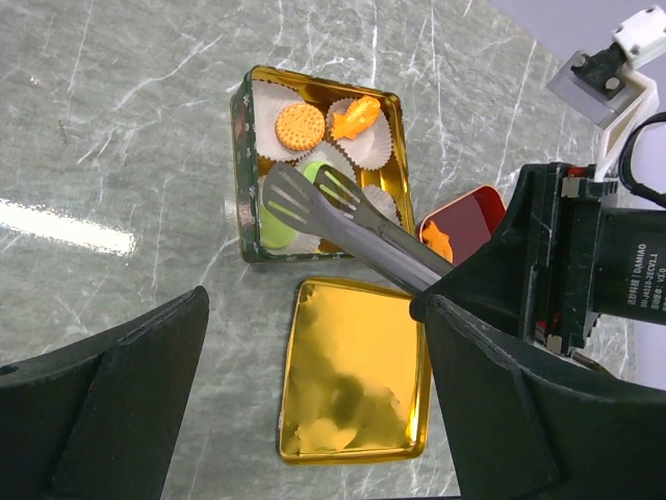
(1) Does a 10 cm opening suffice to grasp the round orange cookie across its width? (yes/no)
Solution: yes
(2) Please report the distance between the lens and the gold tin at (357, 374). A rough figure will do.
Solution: 42 cm
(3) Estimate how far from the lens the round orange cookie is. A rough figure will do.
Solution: 40 cm
